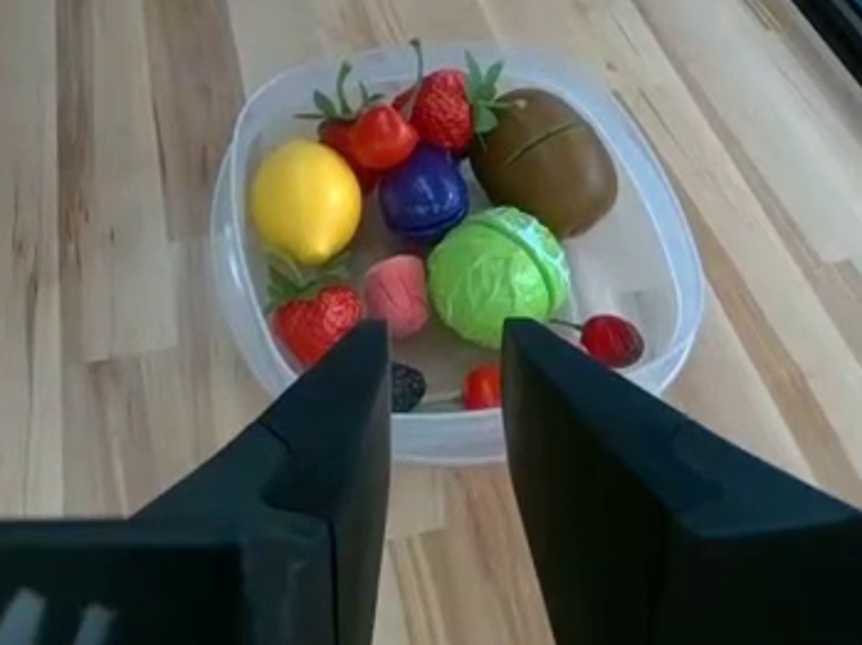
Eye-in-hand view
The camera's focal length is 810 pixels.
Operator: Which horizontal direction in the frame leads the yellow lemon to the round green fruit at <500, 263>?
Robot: Right.
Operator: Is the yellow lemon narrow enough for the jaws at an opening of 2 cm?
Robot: No.
